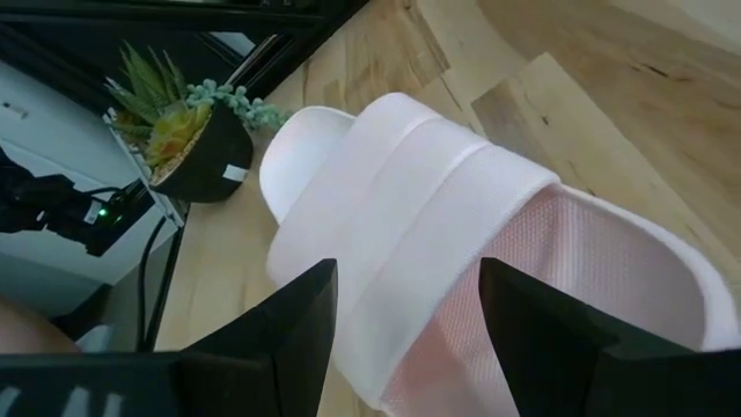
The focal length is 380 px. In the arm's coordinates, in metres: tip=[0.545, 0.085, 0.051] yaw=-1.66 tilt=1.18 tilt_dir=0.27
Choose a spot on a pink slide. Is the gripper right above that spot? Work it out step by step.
Pink slide: at (463, 232)
Spot straight below the gripper: (417, 275)
Offset right in the picture ≈ 0.017 m
Offset up in the picture ≈ 0.008 m
Picture right, in the arm's axes = (cos(yaw), sin(yaw)) = (cos(-1.66), sin(-1.66)) = (-0.089, -0.996)
Picture up, in the arm's axes = (-sin(yaw), cos(yaw)) = (0.996, -0.089)
Move = offset right * picture right + offset up * picture up = 0.017 * (-0.089, -0.996) + 0.008 * (0.996, -0.089) = (0.006, -0.018) m
Target = tip + move = (0.545, 0.085) + (0.006, -0.018) = (0.551, 0.067) m
Length of the move = sqrt(0.006^2 + (-0.018)^2) = 0.019 m
Lined up (within 0.02 m)? 0.019 < 0.02, so yes
